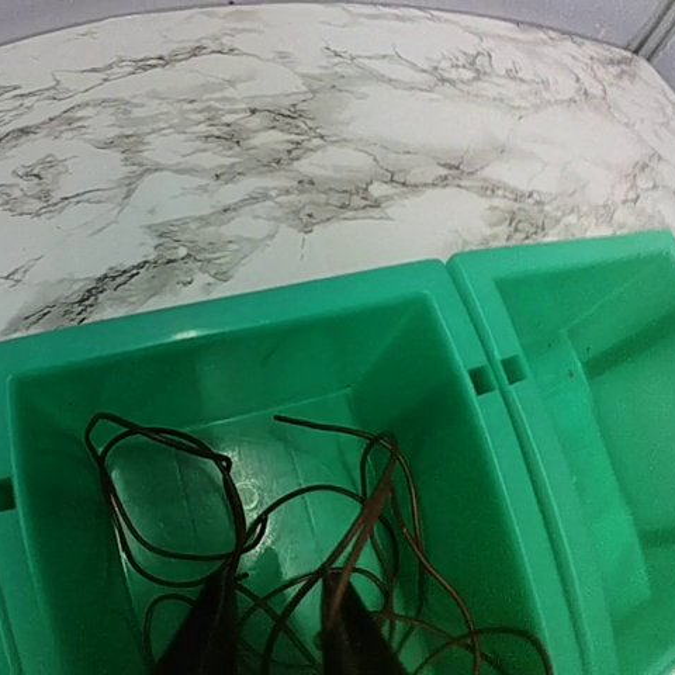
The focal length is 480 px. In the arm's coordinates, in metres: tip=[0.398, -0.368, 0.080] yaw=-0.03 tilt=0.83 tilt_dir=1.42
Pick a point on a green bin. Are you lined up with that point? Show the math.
Green bin: pixel (595, 326)
Going straight down, the gripper lands at: (254, 571)
Gap right in the image ~ 0.156 m
Gap up in the image ~ 0.092 m
Image right, in the arm's axes = (cos(yaw), sin(yaw)) = (cos(-0.03), sin(-0.03)) = (1.000, -0.030)
Image up, in the arm's axes = (-sin(yaw), cos(yaw)) = (0.030, 1.000)
Move = gap right * image right + gap up * image up = 0.156 * (1.000, -0.030) + 0.092 * (0.030, 1.000) = (0.159, 0.087) m
Target = tip + move = (0.398, -0.368) + (0.159, 0.087) = (0.557, -0.281) m
Length of the move = sqrt(0.159**2 + 0.087**2) = 0.181 m
Lined up (within 0.02 m)? 0.181 >= 0.02, so no
